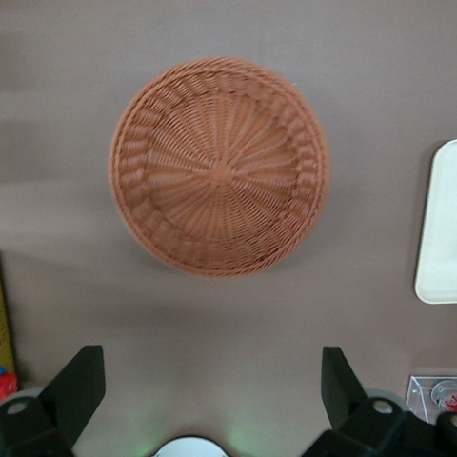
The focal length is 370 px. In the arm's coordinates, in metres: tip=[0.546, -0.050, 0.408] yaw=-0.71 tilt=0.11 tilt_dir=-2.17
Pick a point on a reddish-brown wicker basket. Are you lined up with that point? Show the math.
Reddish-brown wicker basket: pixel (221, 166)
Going straight down, the gripper lands at: (230, 197)
Offset right in the picture ≈ -0.011 m
Offset up in the picture ≈ 0.046 m
Picture right, in the arm's axes = (cos(yaw), sin(yaw)) = (cos(-0.71), sin(-0.71)) = (0.758, -0.652)
Picture up, in the arm's axes = (-sin(yaw), cos(yaw)) = (0.652, 0.758)
Move = offset right * picture right + offset up * picture up = -0.011 * (0.758, -0.652) + 0.046 * (0.652, 0.758) = (0.022, 0.042) m
Goal = tip + move = (0.546, -0.050) + (0.022, 0.042) = (0.568, -0.008) m
Length of the move = sqrt(0.022^2 + 0.042^2) = 0.047 m
Lined up (within 0.02 m)? 0.047 >= 0.02, so no
